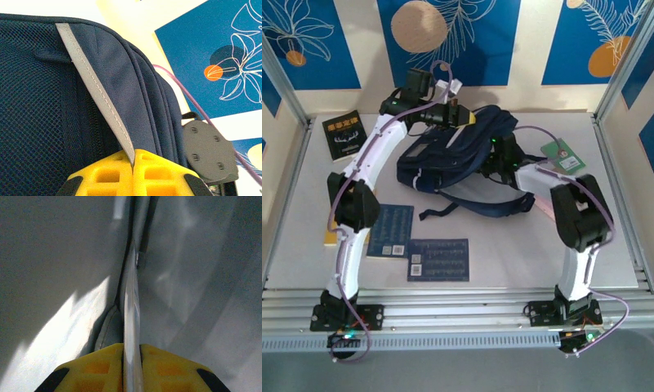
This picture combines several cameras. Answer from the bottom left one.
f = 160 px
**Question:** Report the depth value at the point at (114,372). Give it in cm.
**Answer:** 6.2

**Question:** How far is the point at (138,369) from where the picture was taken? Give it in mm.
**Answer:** 63

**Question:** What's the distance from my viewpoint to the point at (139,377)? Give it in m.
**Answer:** 0.061

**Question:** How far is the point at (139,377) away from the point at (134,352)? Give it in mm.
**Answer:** 10

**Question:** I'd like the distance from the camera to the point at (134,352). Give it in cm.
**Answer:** 6.8

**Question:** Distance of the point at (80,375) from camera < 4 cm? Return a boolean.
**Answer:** False

